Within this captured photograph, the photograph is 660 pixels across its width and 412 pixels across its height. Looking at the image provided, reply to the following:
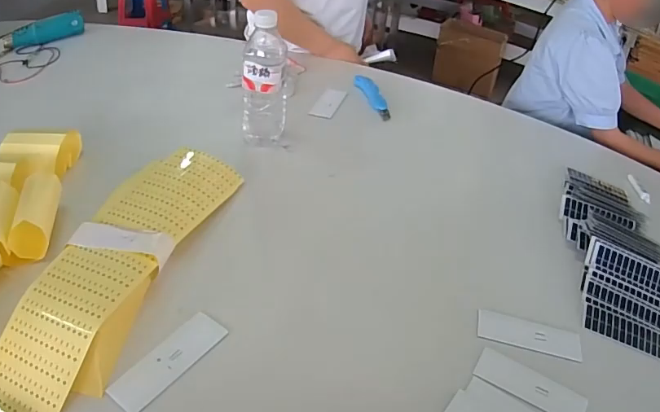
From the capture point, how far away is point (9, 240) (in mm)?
521

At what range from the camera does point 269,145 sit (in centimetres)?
80.7

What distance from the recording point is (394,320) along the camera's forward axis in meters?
0.536

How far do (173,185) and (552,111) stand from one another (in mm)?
927

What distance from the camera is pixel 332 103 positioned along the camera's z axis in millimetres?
952

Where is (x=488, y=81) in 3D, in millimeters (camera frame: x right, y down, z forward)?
(994, -821, 3021)

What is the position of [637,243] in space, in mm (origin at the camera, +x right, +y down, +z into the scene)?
(461, 35, 652)

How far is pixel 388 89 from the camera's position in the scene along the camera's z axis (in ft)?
3.536

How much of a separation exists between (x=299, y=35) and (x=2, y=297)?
887 millimetres

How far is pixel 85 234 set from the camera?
1.787 ft

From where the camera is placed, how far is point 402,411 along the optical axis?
436 millimetres

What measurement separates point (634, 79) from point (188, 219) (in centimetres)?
164.8

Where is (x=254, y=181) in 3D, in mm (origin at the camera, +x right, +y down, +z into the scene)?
(-107, -36, 717)

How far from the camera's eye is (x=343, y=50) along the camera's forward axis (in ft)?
3.941

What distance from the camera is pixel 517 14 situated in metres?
3.831

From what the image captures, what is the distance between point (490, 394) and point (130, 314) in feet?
1.256
